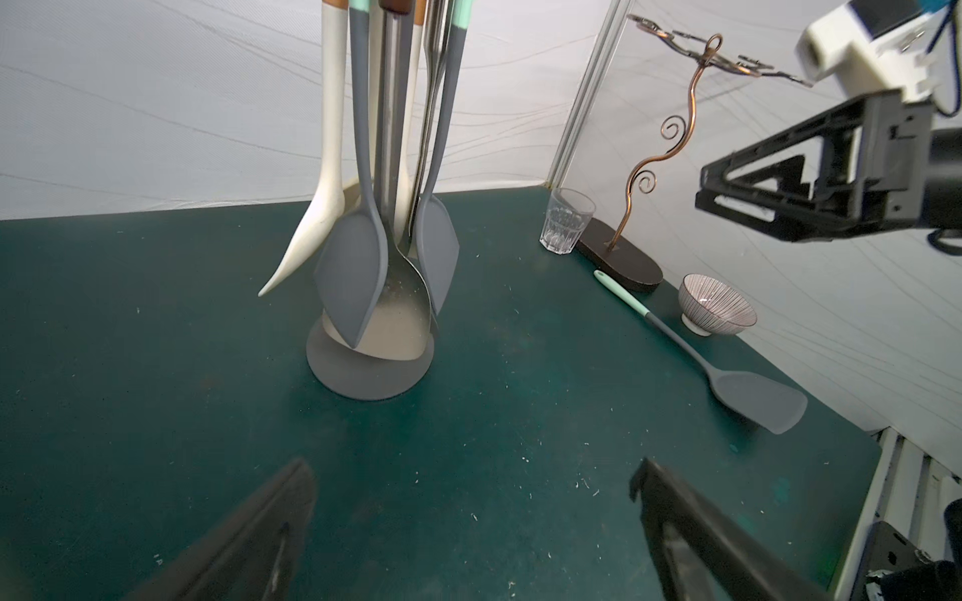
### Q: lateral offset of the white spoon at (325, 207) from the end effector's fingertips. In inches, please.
Left: 5 in.

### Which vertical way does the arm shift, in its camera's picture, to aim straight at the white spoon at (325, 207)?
Up.

